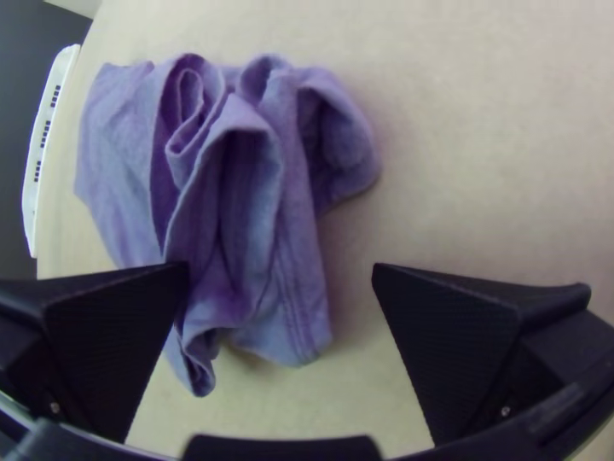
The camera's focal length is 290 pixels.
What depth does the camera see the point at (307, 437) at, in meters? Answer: approx. 0.151 m
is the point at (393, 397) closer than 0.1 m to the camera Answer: no
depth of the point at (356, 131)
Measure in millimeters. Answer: approx. 105 mm
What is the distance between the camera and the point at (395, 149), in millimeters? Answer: approx. 128 mm
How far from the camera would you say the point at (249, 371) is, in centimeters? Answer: approx. 16.9 cm
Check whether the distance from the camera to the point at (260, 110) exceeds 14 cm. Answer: no
